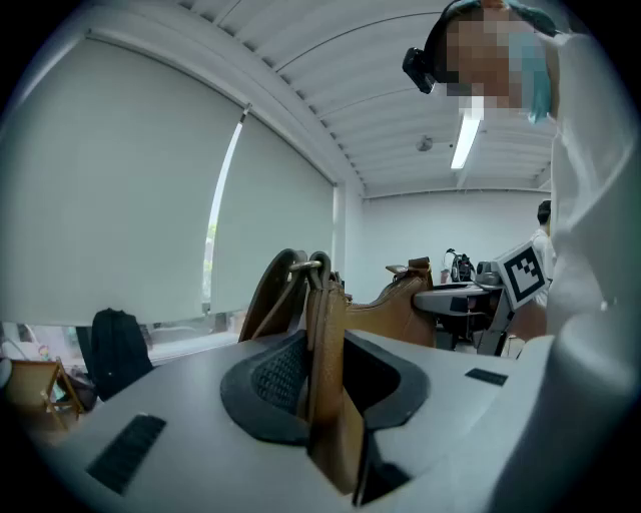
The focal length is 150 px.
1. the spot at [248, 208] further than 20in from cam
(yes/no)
Yes
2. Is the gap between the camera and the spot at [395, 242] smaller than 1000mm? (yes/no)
No
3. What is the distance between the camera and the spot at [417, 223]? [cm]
It's about 279.4cm away.
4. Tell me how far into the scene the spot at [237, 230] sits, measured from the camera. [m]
1.099m, roughly.
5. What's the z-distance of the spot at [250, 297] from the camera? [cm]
Looks like 117.4cm.
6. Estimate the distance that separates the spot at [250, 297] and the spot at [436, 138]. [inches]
Around 120.2in, point to point.
